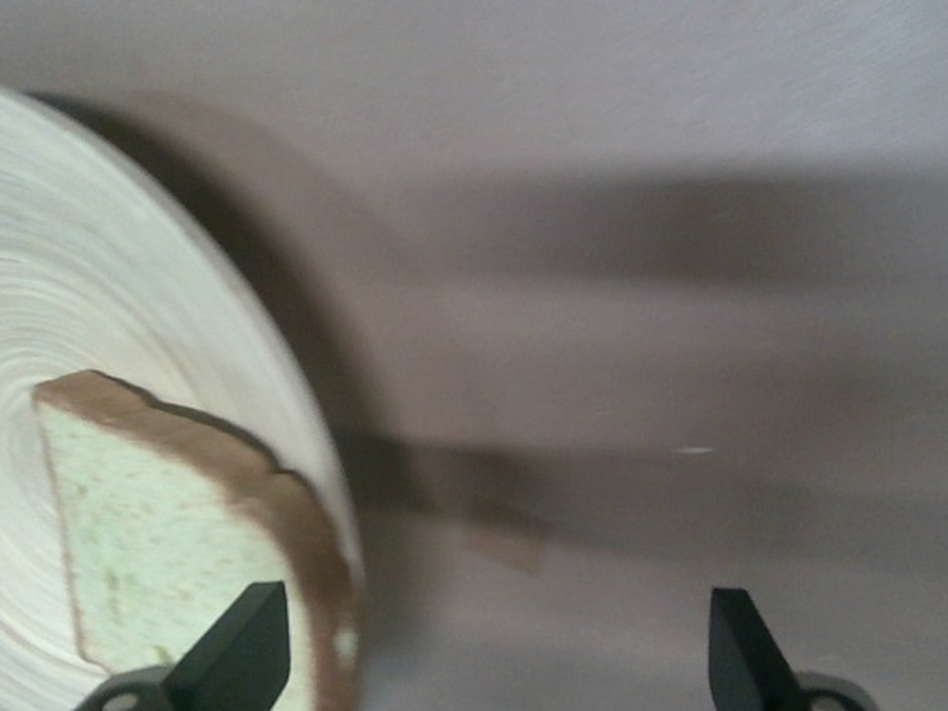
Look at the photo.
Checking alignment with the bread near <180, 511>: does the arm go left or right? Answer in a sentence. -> With the gripper as reference, the bread near <180, 511> sits to the left.
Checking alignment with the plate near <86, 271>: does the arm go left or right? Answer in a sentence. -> With the gripper as reference, the plate near <86, 271> sits to the left.
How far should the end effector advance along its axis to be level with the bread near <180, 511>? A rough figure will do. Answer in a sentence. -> The gripper's remaining advance to be level with the bread near <180, 511> is 0.06m.
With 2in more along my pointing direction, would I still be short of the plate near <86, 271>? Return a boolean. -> True
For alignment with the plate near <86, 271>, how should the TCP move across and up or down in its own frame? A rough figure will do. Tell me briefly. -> Move the gripper 0.15m left and 0.07m up.
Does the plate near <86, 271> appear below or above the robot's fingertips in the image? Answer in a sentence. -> The plate near <86, 271> appears above the robot's fingertips in the image.
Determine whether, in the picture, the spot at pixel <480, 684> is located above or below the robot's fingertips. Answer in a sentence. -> In the picture, the spot at pixel <480, 684> is below the robot's fingertips.
